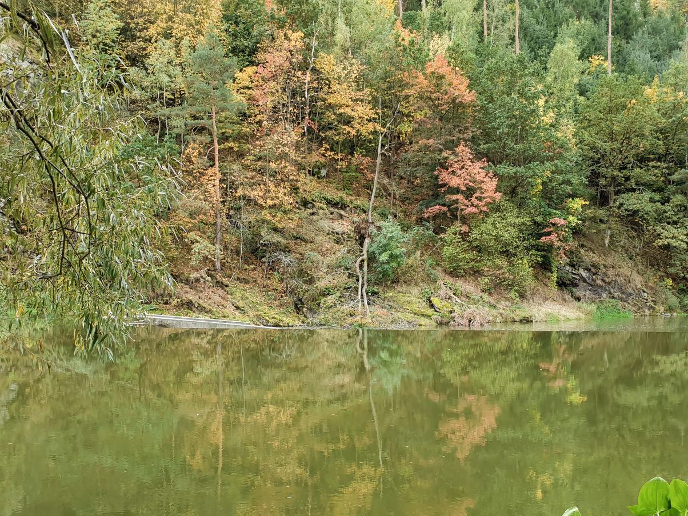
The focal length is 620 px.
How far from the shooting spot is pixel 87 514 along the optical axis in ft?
18.9

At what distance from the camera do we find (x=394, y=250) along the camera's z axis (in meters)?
20.8

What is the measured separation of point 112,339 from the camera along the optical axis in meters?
4.10

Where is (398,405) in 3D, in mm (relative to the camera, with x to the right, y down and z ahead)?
(912, 2455, 10007)

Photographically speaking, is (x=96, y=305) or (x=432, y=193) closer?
(x=96, y=305)

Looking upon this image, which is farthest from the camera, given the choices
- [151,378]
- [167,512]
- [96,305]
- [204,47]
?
[204,47]

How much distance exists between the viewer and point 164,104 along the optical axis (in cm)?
2277

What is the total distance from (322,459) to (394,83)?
19.1 m

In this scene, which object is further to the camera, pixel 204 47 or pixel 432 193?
pixel 432 193

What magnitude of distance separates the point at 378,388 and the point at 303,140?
14.3 metres

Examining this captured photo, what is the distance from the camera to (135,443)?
792 centimetres

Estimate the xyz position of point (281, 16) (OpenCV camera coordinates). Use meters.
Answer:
(-2.32, -9.02, 24.45)

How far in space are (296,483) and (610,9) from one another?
37.3 meters

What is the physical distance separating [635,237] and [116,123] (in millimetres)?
27510

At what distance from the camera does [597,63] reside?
34.9 metres

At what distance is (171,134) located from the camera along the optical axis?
22256mm

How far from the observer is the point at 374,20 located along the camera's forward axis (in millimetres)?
27839

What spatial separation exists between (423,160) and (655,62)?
19358 mm

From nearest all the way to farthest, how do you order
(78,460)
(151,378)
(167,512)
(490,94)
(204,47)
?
1. (167,512)
2. (78,460)
3. (151,378)
4. (204,47)
5. (490,94)

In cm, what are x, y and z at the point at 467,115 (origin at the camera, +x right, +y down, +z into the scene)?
(474, -536, 2400)

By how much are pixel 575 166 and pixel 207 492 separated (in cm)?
2315

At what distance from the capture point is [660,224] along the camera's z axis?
2642 centimetres

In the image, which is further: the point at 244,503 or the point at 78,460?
the point at 78,460
